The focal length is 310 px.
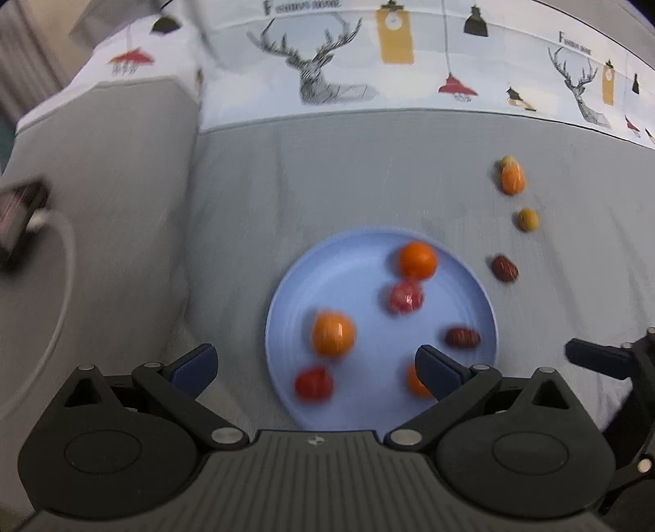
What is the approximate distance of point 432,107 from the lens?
1.351 ft

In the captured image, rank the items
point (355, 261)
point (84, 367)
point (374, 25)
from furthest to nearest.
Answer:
point (374, 25)
point (355, 261)
point (84, 367)

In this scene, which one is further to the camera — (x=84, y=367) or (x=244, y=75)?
(x=244, y=75)

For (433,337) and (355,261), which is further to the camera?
(355,261)

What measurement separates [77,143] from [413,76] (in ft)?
1.672

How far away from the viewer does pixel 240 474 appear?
48 millimetres

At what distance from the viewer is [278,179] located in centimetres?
35.2

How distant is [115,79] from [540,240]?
1.806 ft

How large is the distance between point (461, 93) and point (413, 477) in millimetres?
572

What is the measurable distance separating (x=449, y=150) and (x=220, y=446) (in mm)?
422

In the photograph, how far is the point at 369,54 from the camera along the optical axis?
0.424 metres

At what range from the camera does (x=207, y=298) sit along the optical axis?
28.5cm

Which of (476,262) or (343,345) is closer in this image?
(343,345)

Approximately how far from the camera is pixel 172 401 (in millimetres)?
72

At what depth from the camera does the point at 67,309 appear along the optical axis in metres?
0.141

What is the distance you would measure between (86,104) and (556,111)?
78.5 cm

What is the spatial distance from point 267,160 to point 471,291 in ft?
0.936

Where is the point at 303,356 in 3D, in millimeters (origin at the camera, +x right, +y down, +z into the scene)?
(-13, 68, 249)

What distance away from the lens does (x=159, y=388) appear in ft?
0.253

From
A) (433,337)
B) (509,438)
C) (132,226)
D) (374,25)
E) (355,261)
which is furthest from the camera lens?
(374,25)

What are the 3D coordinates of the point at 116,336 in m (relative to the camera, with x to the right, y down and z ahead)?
(-0.133, 0.041, 0.165)

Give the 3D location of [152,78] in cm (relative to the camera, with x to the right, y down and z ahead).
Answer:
(-20.4, -23.9, 27.3)

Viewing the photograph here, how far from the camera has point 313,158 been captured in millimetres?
366
